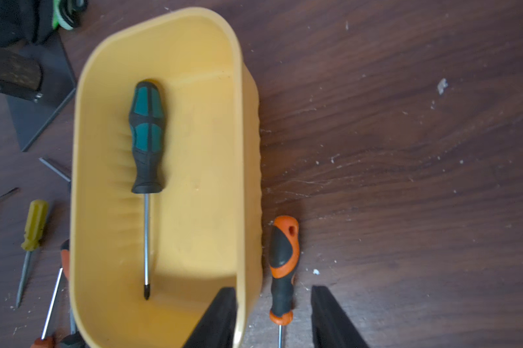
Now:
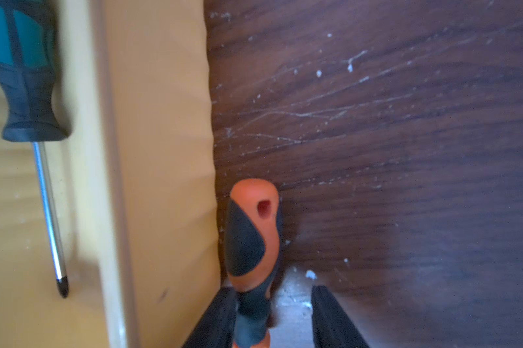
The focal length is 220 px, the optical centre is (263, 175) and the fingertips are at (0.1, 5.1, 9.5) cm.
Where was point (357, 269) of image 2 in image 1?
[341, 266]
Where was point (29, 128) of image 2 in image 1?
[149, 185]
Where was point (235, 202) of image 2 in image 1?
[277, 226]
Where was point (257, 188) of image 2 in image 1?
[288, 219]
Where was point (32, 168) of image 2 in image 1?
[140, 209]
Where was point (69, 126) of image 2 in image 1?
[164, 184]
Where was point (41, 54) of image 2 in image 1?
[159, 144]
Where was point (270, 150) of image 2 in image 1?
[292, 200]
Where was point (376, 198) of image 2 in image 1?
[349, 226]
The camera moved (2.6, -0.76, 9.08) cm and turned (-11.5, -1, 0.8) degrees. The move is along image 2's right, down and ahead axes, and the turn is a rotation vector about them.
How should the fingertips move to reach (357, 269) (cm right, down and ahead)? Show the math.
In image 1: (341, 266)
Lens distortion: small
Corrected for the turn = (341, 266) rotated by (11.5, 1, -0.8) degrees = (342, 217)
Parallax in y = 217 - 269 = -52 px
Pixels from centre = 217 - 175 = 42 px
Depth = (focal length × move down - pixels from centre × move ahead) / parallax = (220 × (-0.76) - 42 × 9.08) / (-52) = (-167.2 - 381.36) / (-52) = -548.56 / (-52) = 10.5 cm
Right of the camera ≈ 4.4 cm
Down from the camera ≈ 4.2 cm
Offset = (right, down, depth) - fingertips = (4.4, 4.2, 10.5) - (0.1, 5.1, 9.5) = (4.3, -0.9, 1.0) cm
Is that point where the fingertips would close? maybe
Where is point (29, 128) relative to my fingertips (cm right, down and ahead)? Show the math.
In image 1: (149, 185)
Lens distortion: small
Corrected for the turn = (149, 185) rotated by (11.5, 1, -0.8) degrees = (153, 142)
Parallax in x = 153 - 29 = 124 px
Pixels from centre = 153 - 263 = -110 px
Depth = (focal length × move right - pixels from centre × move ahead) / parallax = (220 × 2.6 - (-110) × 9.08) / 124 = (572 - (-998.8)) / 124 = 1570.8 / 124 = 12.7 cm
Right of the camera ≈ -13.6 cm
Down from the camera ≈ -2.5 cm
Offset = (right, down, depth) - fingertips = (-13.6, -2.5, 12.7) - (0.1, 5.1, 9.5) = (-13.7, -7.6, 3.2) cm
Is that point where the fingertips would close? no
